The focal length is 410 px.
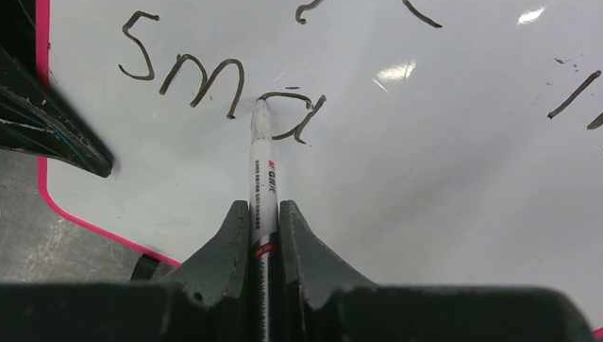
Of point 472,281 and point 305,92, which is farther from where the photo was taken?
point 472,281

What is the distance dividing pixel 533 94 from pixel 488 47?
28mm

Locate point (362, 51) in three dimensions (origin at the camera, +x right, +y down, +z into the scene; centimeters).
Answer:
(2.4, -4.7, 16.2)

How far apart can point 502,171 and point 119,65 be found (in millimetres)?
182

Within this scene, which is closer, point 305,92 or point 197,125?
point 305,92

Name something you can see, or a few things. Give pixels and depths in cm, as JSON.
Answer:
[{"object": "whiteboard", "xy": [459, 179], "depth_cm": 19.7}, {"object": "marker", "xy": [260, 171], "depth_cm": 13.7}]

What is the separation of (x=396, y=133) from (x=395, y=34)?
4.6 cm

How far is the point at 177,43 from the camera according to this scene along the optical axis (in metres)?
0.171

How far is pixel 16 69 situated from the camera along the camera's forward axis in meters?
0.176

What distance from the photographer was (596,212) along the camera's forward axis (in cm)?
19.8

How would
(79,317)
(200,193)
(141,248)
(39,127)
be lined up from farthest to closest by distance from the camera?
1. (141,248)
2. (200,193)
3. (39,127)
4. (79,317)

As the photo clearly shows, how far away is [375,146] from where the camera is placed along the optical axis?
192 mm

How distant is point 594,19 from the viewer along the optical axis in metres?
0.145

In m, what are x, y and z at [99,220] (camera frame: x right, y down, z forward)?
(-0.137, 0.034, 0.268)

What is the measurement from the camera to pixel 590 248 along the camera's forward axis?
214mm

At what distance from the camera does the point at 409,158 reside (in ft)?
0.634

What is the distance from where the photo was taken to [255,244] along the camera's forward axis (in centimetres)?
10.0

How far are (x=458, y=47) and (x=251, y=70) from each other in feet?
0.272
